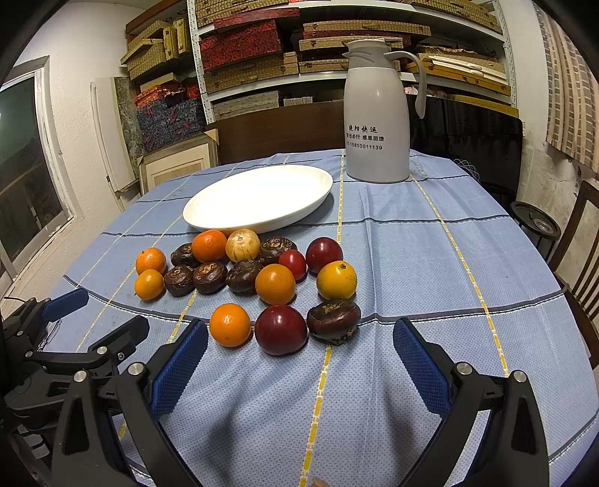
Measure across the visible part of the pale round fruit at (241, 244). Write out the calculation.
Physical span ≈ 4.2 cm
Edges: (224, 248), (260, 241)
Span in the image = √((260 - 224)² + (248 - 241)²) = 37 px
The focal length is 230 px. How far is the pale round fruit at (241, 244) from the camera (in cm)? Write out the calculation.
Depth = focal length · physical span / span in the image = 230 · 4.2 / 37 = 26.1 cm
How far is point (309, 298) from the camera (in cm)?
22.0
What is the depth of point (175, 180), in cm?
67.7
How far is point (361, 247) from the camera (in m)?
0.27
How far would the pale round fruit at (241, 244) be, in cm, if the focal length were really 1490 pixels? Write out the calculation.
Depth = focal length · physical span / span in the image = 1490 · 4.2 / 37 = 169.1 cm
